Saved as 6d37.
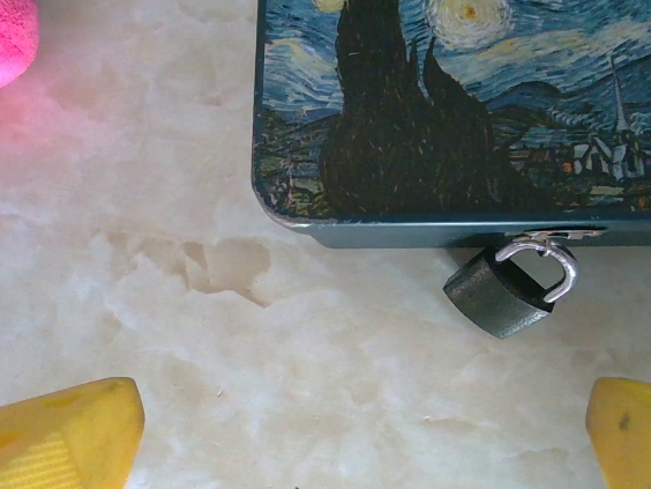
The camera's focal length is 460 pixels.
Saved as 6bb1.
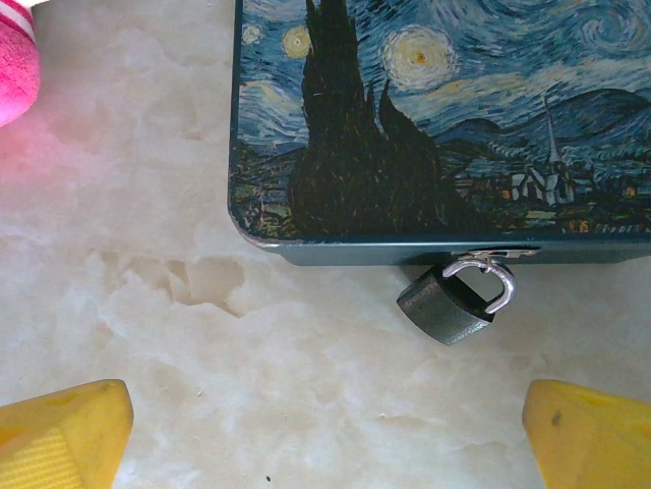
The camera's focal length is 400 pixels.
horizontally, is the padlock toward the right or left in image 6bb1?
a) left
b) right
b) right
